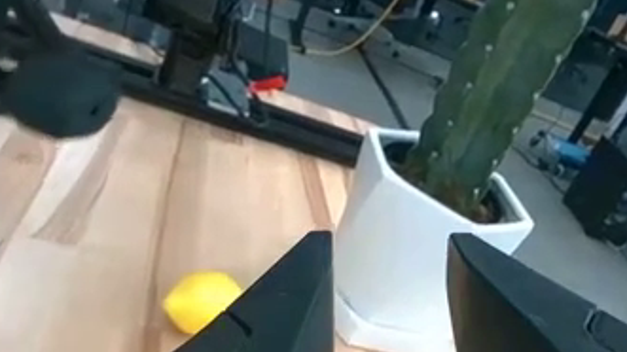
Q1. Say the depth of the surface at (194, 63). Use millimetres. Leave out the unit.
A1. 706

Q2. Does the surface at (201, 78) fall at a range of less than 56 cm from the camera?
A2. no

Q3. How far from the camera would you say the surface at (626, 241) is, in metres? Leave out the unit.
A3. 3.480

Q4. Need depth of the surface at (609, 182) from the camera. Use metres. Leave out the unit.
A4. 3.424

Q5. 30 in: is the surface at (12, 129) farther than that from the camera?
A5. no

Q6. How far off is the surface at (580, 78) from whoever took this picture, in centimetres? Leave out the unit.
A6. 470.6

